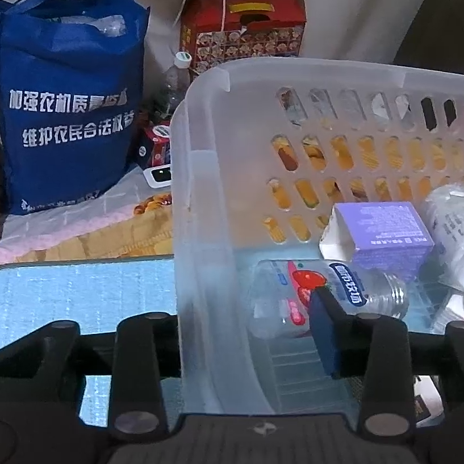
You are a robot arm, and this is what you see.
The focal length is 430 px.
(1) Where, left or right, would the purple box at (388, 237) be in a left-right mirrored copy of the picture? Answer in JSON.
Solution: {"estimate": "left"}
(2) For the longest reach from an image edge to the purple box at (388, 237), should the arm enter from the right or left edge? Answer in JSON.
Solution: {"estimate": "left"}
